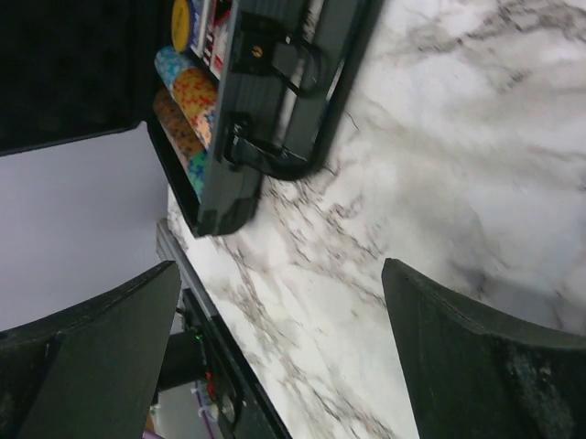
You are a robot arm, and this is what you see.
I need the actual distance from the point at 32,315 to the handle at 302,167, not the on-screen one. Measure in inches. Leave out the unit.
25.5
Of the handle at 302,167 and the point at 32,315, which lies nearer to the camera?
handle at 302,167
the camera and the point at 307,296 less than 4.2 inches apart? Write 1 for yes and 0 for no.
0
What distance is the point at 314,400 from the camera at in inches? Leave out the unit.
10.2
Please determine how far apart the point at 307,296 and the point at 314,400 are. Measure in inches. Leave out the unit.
3.0
distance camera the point at 441,251
Measure in inches. Leave out the unit.
6.2
What distance is the point at 535,172 from the camera at in inches? Leave out the unit.
4.8
